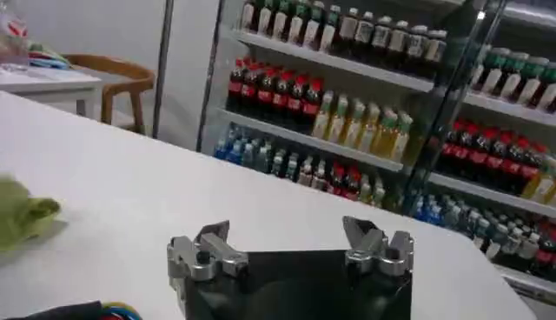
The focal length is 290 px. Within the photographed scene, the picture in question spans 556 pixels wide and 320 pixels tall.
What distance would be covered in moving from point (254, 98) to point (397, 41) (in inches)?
25.82

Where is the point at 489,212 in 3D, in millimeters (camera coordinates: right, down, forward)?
(1034, 233, 1413)

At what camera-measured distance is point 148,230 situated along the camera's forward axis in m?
0.37

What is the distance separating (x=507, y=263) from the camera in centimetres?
135.0

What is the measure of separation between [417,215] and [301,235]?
1086 millimetres

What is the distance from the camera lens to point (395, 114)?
1.27m

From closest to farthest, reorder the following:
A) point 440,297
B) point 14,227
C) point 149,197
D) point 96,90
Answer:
point 14,227
point 440,297
point 149,197
point 96,90

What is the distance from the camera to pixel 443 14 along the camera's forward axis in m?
1.27

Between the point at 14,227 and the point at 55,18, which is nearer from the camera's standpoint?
the point at 14,227

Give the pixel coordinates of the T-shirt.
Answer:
(22, 217)

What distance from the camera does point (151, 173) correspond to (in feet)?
1.67

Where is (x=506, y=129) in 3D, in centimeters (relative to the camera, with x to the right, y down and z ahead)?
(115.7, -18.7, 145.9)

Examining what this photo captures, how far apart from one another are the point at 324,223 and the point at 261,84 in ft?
3.13

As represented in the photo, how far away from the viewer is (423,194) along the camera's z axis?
57.38 inches

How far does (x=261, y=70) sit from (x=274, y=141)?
38.2 cm

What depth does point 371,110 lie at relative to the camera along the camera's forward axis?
126.2 cm

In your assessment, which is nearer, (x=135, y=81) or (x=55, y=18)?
(x=135, y=81)

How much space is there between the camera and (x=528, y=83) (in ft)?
3.72
